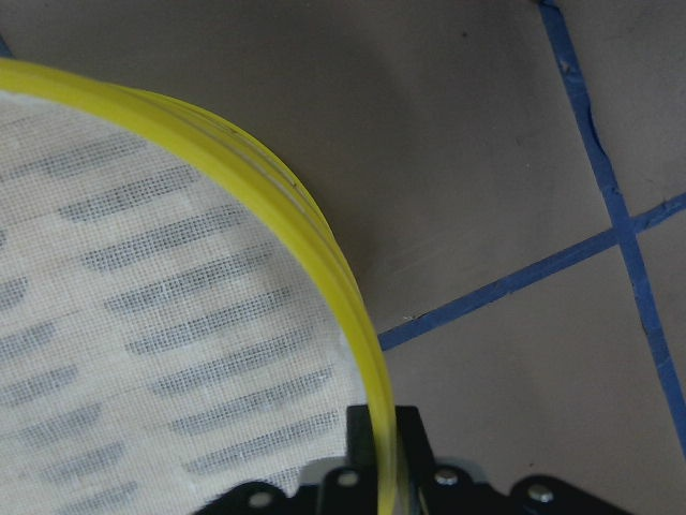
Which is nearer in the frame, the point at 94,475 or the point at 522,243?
the point at 94,475

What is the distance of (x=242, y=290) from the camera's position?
0.616 feet

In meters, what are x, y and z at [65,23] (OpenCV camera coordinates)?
(-0.122, -0.104, 0.217)

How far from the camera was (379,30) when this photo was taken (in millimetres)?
229

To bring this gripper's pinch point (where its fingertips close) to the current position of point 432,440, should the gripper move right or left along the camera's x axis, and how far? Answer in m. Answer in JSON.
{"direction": "right", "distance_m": 0.037}

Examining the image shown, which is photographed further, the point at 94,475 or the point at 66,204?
the point at 94,475

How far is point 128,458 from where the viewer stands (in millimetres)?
201

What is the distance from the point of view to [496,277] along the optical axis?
26.0 cm

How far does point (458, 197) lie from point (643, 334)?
0.133 m

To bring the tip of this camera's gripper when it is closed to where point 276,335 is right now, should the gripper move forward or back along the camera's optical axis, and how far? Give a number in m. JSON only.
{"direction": "forward", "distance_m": 0.030}

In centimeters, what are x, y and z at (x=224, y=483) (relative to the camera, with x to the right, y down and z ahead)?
(-4.8, 9.0, 20.0)

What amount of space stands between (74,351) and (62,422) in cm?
3.0

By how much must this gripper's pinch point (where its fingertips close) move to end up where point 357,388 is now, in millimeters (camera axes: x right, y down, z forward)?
(-7, -9, 26)

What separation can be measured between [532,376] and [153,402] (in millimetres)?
195

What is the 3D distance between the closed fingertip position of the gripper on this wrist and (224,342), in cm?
7.1

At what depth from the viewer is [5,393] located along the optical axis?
7.48 inches

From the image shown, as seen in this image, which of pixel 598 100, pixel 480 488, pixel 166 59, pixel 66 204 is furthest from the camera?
pixel 598 100

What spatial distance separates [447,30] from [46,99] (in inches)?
7.07

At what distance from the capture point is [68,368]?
0.631ft

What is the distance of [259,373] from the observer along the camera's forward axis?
19.5cm

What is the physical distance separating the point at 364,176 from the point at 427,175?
0.031 m

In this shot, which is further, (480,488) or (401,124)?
(401,124)

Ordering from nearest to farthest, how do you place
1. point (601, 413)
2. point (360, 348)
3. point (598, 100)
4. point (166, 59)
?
point (360, 348), point (166, 59), point (598, 100), point (601, 413)

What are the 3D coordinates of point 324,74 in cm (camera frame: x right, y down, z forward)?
(-0.9, -8.6, 23.1)

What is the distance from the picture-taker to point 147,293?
0.616ft

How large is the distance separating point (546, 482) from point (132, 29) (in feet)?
0.763

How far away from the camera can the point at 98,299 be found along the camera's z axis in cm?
18.8
